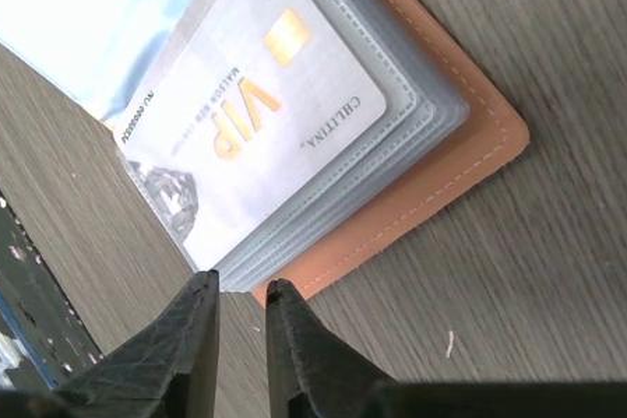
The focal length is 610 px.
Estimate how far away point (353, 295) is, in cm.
18.2
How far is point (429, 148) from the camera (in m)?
0.132
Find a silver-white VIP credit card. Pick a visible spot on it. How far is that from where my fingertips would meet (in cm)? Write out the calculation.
Where the fingertips would meet: at (240, 289), depth ≈ 14.9 cm
Silver-white VIP credit card: at (257, 99), depth ≈ 14.6 cm
Ahead = object depth - fingertip depth = 14.6 - 14.9 = -0.3 cm
Right of the fingertips ≈ 0.4 cm
Down from the fingertips ≈ -4.6 cm
Distance = sqrt(ahead^2 + right^2 + down^2) = sqrt((-0.3)^2 + 0.4^2 + (-4.6)^2) = 4.6 cm
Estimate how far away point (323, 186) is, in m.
0.143
